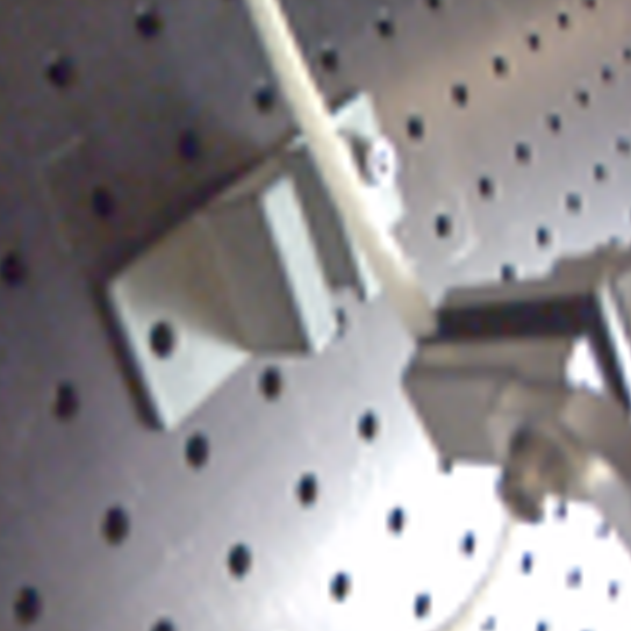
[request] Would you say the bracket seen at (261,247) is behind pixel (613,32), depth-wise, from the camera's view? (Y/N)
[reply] N
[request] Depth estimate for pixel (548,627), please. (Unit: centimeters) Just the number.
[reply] 27.3
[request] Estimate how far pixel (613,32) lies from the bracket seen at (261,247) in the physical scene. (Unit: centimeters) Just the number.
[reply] 22.2
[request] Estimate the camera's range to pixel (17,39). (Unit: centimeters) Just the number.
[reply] 15.1
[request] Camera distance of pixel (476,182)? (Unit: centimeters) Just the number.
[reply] 24.5
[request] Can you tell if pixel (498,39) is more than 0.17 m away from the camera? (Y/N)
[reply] Y
